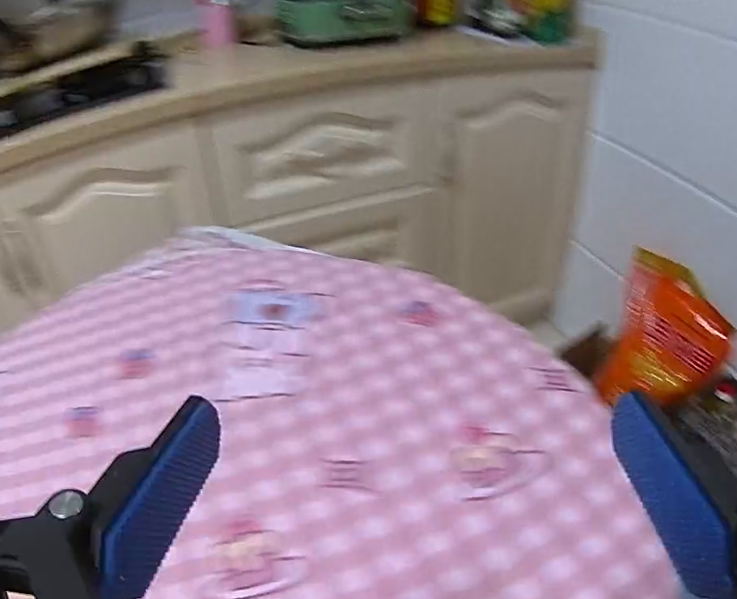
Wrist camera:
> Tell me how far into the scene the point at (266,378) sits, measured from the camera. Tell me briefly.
Depth: 35.2 cm.
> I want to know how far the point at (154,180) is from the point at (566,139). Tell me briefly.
Looks like 85.9 cm.
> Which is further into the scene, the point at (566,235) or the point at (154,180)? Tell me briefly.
My answer is the point at (566,235).
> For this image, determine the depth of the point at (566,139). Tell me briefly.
The depth is 101.7 cm.
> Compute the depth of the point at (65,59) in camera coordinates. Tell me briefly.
Looks like 73.7 cm.
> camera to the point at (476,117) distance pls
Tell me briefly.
Roughly 90.9 cm.
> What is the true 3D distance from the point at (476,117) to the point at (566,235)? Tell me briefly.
Around 46.1 cm.
